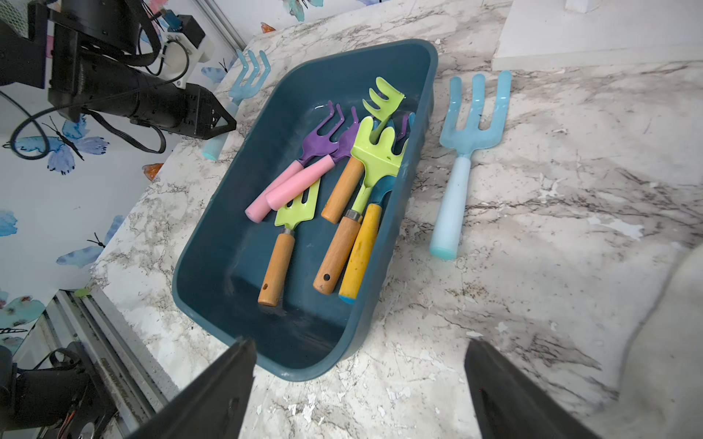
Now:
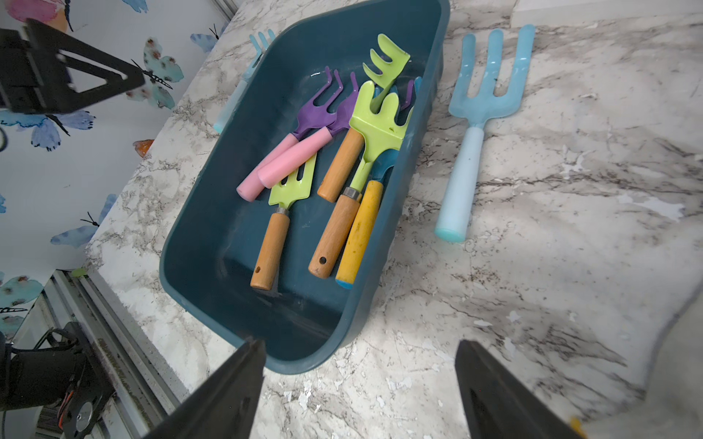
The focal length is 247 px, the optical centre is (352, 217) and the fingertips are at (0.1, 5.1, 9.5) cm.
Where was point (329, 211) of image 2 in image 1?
[332, 232]
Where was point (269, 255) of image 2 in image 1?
[276, 273]
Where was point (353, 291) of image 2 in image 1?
[356, 305]
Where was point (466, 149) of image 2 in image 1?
[456, 176]
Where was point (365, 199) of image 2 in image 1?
[365, 221]
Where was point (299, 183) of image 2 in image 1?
[304, 206]
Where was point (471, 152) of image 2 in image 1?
[460, 178]
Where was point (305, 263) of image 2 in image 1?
[310, 280]
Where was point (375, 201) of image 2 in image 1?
[375, 222]
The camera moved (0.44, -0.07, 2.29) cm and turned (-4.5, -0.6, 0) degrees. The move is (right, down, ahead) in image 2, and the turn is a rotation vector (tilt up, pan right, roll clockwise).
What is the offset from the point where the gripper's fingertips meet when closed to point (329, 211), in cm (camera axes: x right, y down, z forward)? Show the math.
In image 1: (332, 232)
Lens distortion: small
With the camera's turn undone = (332, 232) rotated by (4.5, 0.6, 0) degrees = (335, 213)
Parallax in x = 335 - 329 = 6 px, too small to triangulate
Depth by eye: about 28.0 cm
Right of the camera = (x - centre x) * depth / focal length = (329 - 352) * 28.0 / 247 = -2.6 cm
Down from the camera = (y - centre y) * depth / focal length = (211 - 217) * 28.0 / 247 = -0.7 cm
Offset = (right, down, depth) - fingertips = (-2.6, -0.7, 28.0) - (0.1, 5.1, 9.5) = (-2.7, -5.8, 18.5) cm
Between the fingers? no
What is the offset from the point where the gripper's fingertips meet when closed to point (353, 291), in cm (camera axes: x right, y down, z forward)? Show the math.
In image 1: (356, 305)
Lens distortion: small
With the camera's turn undone = (356, 305) rotated by (4.5, 0.6, 0) degrees = (358, 284)
Parallax in y = 284 - 291 = -7 px, too small to triangulate
Depth by eye: about 16.2 cm
Right of the camera: about 0.1 cm
Down from the camera: about 4.5 cm
Offset = (right, down, depth) - fingertips = (0.1, 4.5, 16.2) - (0.1, 5.1, 9.5) = (0.0, -0.6, 6.7) cm
Between the fingers? no
